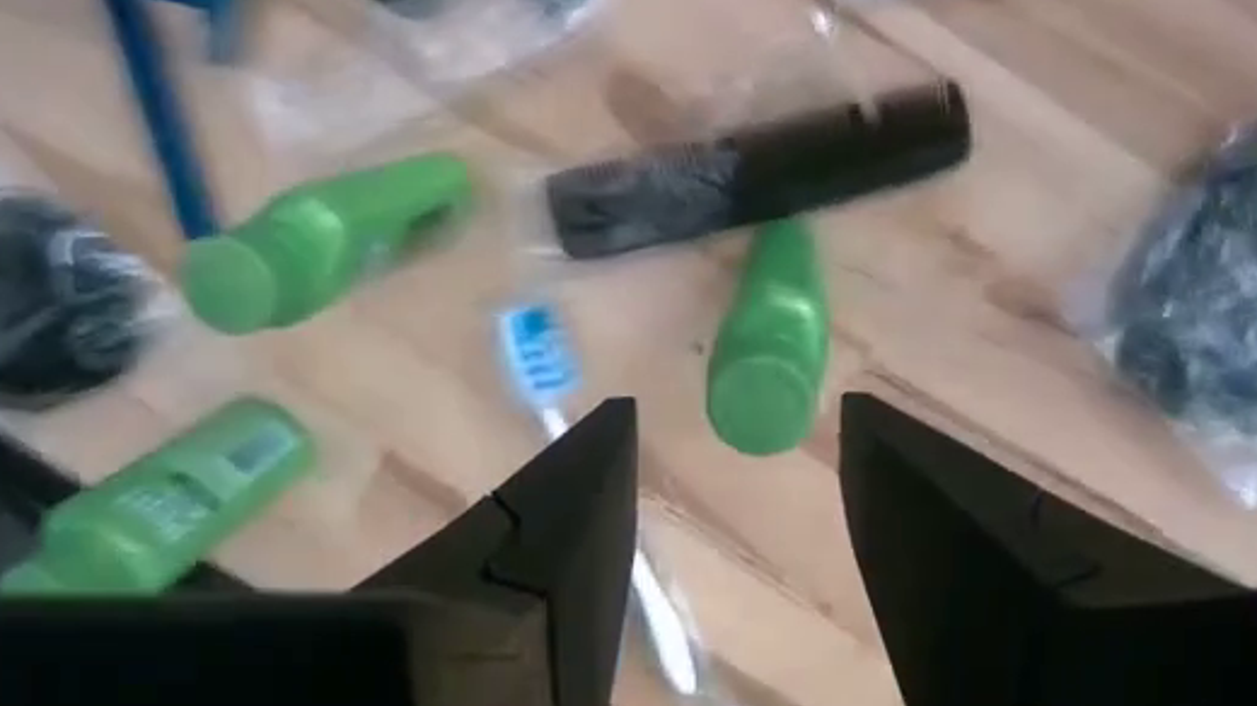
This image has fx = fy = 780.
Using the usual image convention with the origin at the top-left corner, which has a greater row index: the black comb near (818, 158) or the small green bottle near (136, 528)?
The small green bottle.

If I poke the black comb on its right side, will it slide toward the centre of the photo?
Yes.

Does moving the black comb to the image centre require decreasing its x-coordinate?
Yes.

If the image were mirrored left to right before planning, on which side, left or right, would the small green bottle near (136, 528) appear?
Right.

